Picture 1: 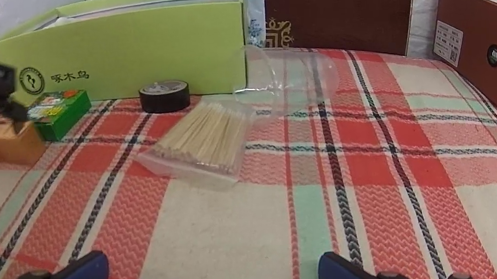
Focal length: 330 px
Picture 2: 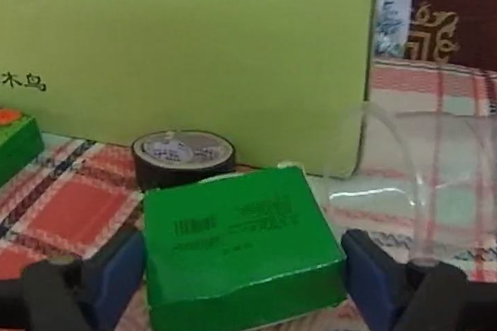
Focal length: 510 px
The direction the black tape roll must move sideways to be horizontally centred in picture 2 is right.
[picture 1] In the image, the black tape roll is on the left.
